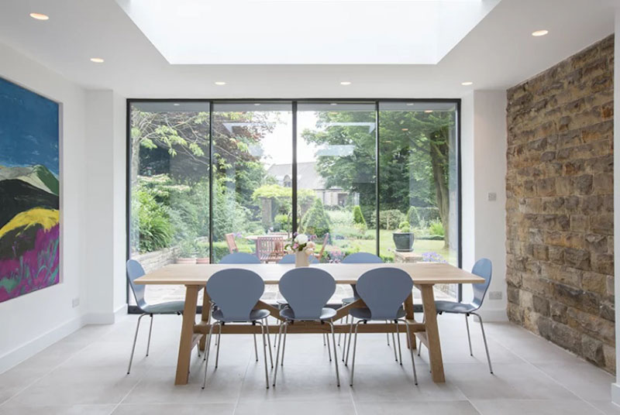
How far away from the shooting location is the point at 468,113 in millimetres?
5359

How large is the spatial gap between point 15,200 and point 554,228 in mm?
5025

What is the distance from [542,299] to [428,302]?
1621mm

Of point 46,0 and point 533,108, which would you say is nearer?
point 46,0

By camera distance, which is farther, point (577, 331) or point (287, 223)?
point (287, 223)

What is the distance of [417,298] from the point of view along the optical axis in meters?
5.70

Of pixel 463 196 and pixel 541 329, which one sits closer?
pixel 541 329

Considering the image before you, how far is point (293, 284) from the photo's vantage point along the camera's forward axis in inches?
129

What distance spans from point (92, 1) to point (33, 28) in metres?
0.80

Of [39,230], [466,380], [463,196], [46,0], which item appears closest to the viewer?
[46,0]

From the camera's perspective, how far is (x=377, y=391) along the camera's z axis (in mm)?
3191

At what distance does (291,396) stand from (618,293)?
241 centimetres

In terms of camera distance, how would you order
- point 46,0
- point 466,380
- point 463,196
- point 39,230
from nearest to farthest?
point 46,0 < point 466,380 < point 39,230 < point 463,196

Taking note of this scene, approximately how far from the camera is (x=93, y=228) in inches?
200

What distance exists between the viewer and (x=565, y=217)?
13.1ft

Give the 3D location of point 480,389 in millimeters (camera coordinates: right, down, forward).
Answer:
(1281, 1369, 3211)

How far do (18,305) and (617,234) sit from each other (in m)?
4.87

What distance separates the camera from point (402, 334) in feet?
15.2

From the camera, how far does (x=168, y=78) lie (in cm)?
463

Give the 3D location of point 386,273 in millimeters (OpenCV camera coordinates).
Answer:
(589, 511, 3291)

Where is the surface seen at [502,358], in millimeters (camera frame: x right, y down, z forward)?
(1748, 1369, 3871)

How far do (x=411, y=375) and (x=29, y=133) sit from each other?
4083 mm

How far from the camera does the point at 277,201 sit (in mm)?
5645
